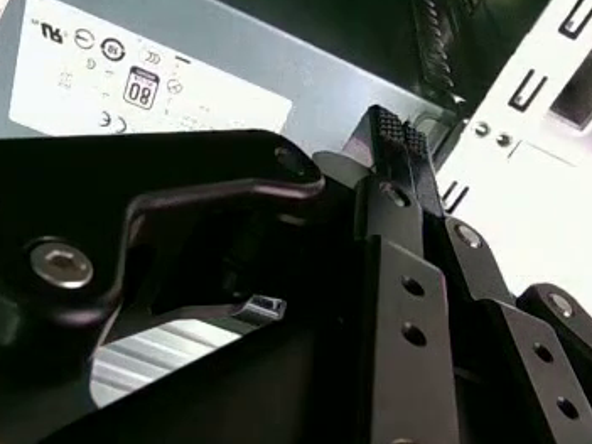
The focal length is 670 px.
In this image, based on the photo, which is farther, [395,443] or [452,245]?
[452,245]

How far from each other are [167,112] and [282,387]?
0.142 metres

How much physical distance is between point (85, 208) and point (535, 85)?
0.426 ft

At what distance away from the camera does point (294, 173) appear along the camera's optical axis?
117 millimetres

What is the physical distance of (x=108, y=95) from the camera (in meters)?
0.206

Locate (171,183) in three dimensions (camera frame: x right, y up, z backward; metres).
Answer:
(-0.018, 0.005, -0.099)

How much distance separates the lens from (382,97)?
0.197 meters

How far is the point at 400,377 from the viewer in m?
0.079

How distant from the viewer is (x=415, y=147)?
161mm

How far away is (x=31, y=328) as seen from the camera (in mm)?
72

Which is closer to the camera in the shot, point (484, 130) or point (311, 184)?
point (311, 184)

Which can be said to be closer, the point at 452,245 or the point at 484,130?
the point at 452,245

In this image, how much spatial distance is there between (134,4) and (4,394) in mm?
140

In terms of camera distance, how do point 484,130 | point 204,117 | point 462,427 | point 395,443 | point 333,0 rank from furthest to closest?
point 333,0 → point 204,117 → point 484,130 → point 462,427 → point 395,443

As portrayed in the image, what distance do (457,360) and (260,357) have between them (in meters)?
0.041

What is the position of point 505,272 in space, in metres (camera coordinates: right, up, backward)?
(0.136, -0.033, -0.425)

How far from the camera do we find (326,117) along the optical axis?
0.663 feet

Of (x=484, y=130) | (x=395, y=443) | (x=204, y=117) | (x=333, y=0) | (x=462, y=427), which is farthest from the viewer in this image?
(x=333, y=0)

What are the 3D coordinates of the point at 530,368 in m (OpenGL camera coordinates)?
(0.034, -0.021, -0.094)

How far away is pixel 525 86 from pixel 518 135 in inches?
0.56

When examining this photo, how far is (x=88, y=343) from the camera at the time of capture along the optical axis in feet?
0.252

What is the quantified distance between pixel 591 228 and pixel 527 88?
26.0 cm

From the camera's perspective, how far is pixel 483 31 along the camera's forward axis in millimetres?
254
